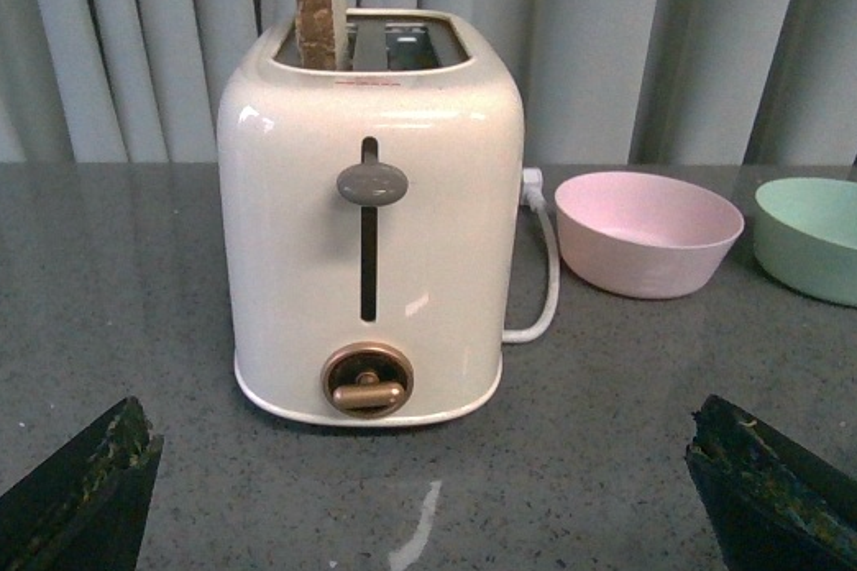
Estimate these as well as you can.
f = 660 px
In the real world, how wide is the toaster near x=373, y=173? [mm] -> 115 mm
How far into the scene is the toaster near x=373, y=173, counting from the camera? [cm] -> 21.6 cm
